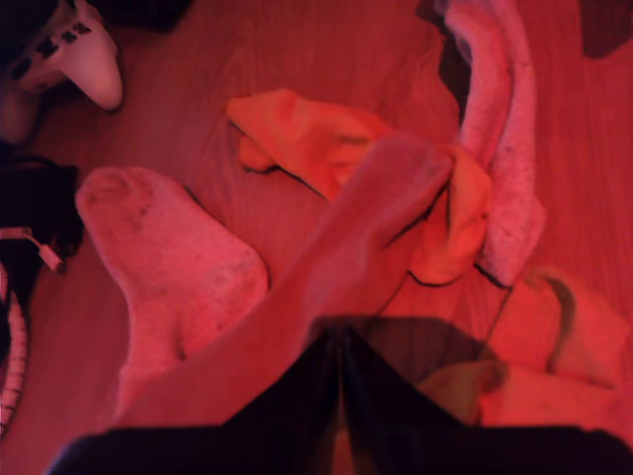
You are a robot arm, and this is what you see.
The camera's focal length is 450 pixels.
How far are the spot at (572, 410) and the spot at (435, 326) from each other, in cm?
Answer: About 7.7 cm apart.
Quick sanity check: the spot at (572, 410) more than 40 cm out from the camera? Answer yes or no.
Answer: no
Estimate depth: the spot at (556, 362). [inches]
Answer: Its depth is about 7.6 in.
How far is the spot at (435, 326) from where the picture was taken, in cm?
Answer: The camera is 24.0 cm from the spot at (435, 326).
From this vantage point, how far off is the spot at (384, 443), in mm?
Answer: The spot at (384, 443) sits about 73 mm away.
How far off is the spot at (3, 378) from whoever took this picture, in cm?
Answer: The depth is 34.5 cm.
